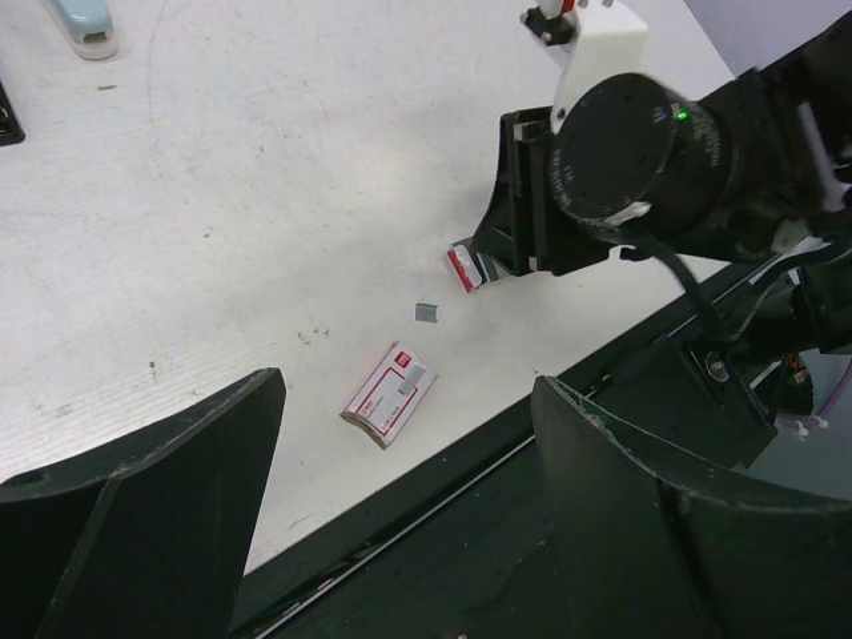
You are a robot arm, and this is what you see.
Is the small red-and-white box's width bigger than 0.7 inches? Yes.
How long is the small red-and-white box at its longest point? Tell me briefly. Estimated 2.5 inches.
